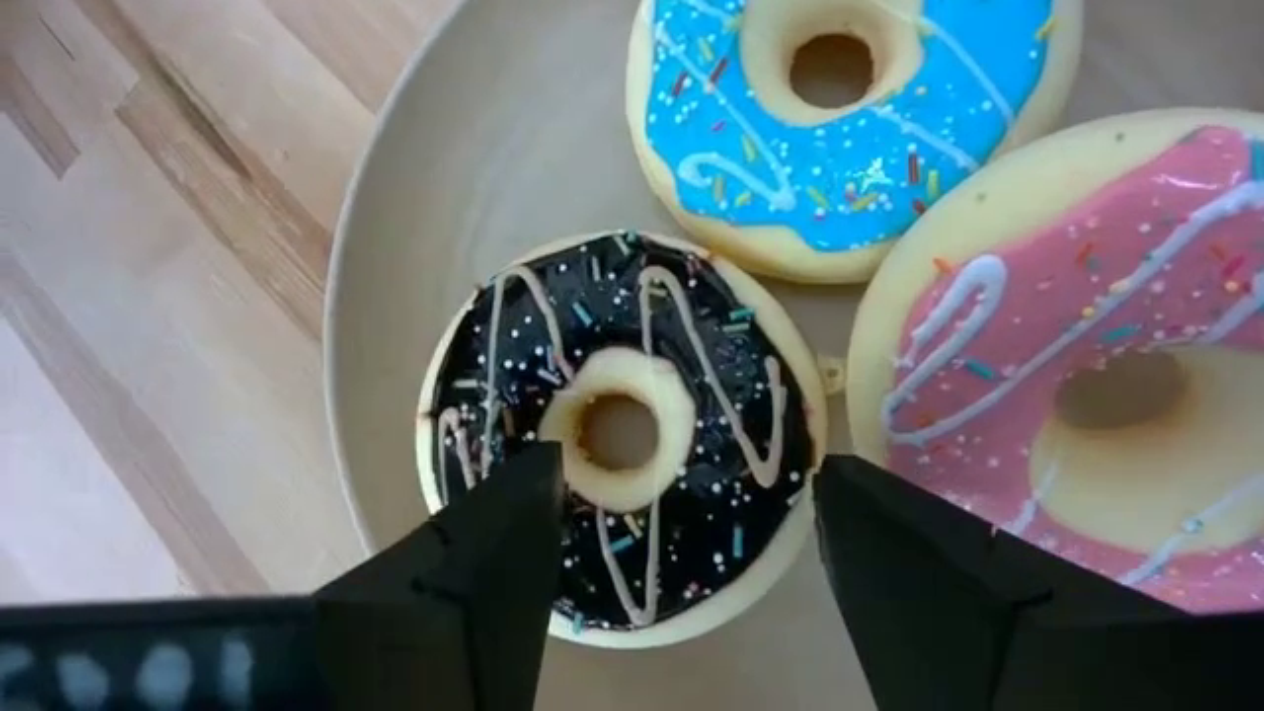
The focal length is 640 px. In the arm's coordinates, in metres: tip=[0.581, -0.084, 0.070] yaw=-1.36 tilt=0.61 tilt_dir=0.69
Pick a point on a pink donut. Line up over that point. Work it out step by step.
Pink donut: pixel (1130, 277)
Where the gripper would land: (703, 473)
Error right in the picture ≈ 0.064 m
Error up in the picture ≈ 0.026 m
Picture right, in the arm's axes = (cos(yaw), sin(yaw)) = (cos(-1.36), sin(-1.36)) = (0.209, -0.978)
Picture up, in the arm's axes = (-sin(yaw), cos(yaw)) = (0.978, 0.209)
Move = error right × picture right + error up × picture up = 0.064 × (0.209, -0.978) + 0.026 × (0.978, 0.209) = (0.039, -0.057) m
Target = tip + move = (0.581, -0.084) + (0.039, -0.057) = (0.620, -0.141) m
Distance to move = √(0.039² + (-0.057)²) = 0.069 m
Lined up to begin with (within 0.02 m)? 0.069 ≥ 0.02, so no
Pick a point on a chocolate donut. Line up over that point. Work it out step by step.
Chocolate donut: pixel (625, 315)
Where the gripper would land: (703, 473)
Error right in the picture ≈ -0.013 m
Error up in the picture ≈ 0.029 m
Picture right, in the arm's axes = (cos(yaw), sin(yaw)) = (cos(-1.36), sin(-1.36)) = (0.209, -0.978)
Picture up, in the arm's axes = (-sin(yaw), cos(yaw)) = (0.978, 0.209)
Move = error right × picture right + error up × picture up = -0.013 × (0.209, -0.978) + 0.029 × (0.978, 0.209) = (0.026, 0.019) m
Target = tip + move = (0.581, -0.084) + (0.026, 0.019) = (0.607, -0.065) m
Distance to move = √(0.026² + 0.019²) = 0.032 m
Lined up to begin with (within 0.02 m)? 0.032 ≥ 0.02, so no
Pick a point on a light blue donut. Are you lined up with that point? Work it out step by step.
Light blue donut: pixel (822, 178)
Where the gripper would land: (703, 473)
Error right in the picture ≈ 0.024 m
Error up in the picture ≈ 0.051 m
Picture right, in the arm's axes = (cos(yaw), sin(yaw)) = (cos(-1.36), sin(-1.36)) = (0.209, -0.978)
Picture up, in the arm's axes = (-sin(yaw), cos(yaw)) = (0.978, 0.209)
Move = error right × picture right + error up × picture up = 0.024 × (0.209, -0.978) + 0.051 × (0.978, 0.209) = (0.055, -0.013) m
Target = tip + move = (0.581, -0.084) + (0.055, -0.013) = (0.636, -0.097) m
Distance to move = √(0.055² + (-0.013)²) = 0.057 m
Lined up (within 0.02 m)? 0.057 ≥ 0.02, so no
